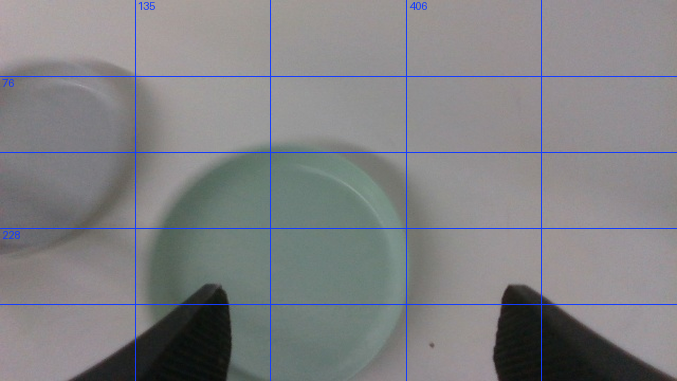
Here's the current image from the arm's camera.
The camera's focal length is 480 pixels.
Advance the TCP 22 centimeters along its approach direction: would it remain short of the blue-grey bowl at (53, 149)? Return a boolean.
true
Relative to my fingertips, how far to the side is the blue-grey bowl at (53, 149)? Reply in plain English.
It comes to 25.6 centimeters left.
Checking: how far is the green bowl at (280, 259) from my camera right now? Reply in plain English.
Roughly 34.9 centimeters.
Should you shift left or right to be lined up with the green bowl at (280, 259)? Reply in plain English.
Hmm, left.
